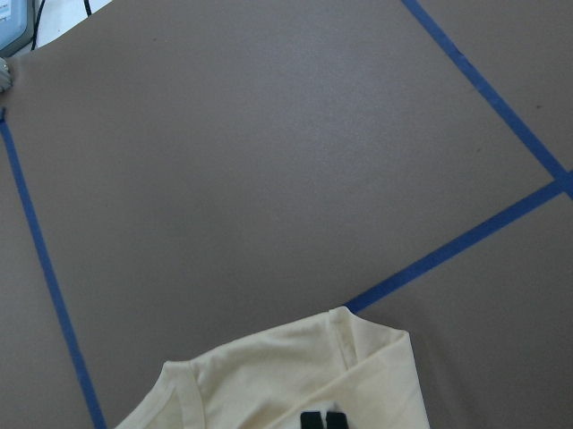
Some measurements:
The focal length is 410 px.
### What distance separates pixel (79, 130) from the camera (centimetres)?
Around 41.0 centimetres.

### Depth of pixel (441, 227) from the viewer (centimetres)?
Around 30.4 centimetres.

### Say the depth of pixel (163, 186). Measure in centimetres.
Around 37.0 centimetres.

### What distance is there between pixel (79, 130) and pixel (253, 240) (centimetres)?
Around 22.0 centimetres.

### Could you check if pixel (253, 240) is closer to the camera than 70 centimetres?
Yep.

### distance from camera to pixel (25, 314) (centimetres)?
Around 36.9 centimetres.

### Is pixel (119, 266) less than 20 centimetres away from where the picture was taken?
Nope.

